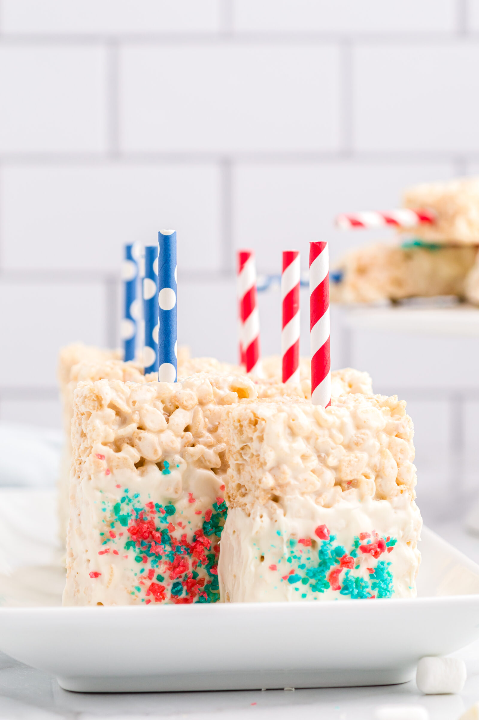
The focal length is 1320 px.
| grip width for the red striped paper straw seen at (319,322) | 6 millimetres |
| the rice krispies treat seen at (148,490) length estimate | 72 millimetres |
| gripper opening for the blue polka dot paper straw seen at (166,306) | 6 millimetres |
